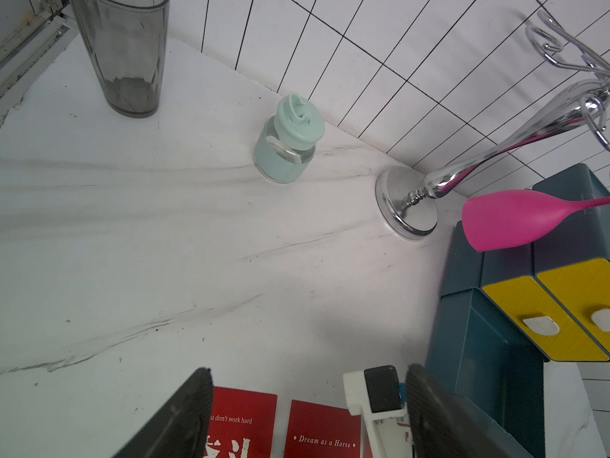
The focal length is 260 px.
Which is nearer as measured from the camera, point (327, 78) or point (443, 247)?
point (327, 78)

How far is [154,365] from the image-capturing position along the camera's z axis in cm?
24.4

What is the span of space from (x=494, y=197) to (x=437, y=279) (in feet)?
0.60

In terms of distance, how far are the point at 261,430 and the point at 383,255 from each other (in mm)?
299

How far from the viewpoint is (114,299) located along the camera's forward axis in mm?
248

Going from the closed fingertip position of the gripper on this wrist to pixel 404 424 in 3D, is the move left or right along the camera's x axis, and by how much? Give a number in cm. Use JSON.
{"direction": "right", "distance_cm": 8.0}

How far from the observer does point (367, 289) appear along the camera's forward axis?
0.40 metres

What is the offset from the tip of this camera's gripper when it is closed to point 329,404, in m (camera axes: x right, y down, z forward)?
(0.030, 0.148, 0.215)

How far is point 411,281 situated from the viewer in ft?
1.51

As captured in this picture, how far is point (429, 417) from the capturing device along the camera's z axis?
0.08 m

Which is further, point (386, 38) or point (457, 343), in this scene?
point (386, 38)

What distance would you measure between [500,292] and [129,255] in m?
0.49

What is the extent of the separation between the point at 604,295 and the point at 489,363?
21.6cm

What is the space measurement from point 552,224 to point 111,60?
54.0 cm

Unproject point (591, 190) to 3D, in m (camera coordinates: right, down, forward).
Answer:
(0.403, -0.051, 0.366)

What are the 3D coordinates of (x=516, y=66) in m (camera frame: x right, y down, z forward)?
(0.339, -0.244, 0.416)

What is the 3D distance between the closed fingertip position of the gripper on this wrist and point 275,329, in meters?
0.23

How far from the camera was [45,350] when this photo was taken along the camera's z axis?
21.3 centimetres

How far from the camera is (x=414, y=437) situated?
8.9 cm

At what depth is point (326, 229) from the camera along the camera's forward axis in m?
0.41

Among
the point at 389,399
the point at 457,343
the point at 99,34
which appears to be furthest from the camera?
the point at 457,343

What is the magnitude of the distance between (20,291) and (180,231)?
13.8cm

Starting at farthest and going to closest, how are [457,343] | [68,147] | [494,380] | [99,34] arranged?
[494,380], [457,343], [68,147], [99,34]

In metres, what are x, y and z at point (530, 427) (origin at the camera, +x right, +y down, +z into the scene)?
(0.341, 0.282, 0.392)

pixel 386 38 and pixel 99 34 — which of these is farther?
pixel 386 38

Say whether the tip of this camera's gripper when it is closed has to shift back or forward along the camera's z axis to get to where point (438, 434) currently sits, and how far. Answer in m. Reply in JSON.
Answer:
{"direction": "back", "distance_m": 0.019}

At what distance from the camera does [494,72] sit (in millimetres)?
428
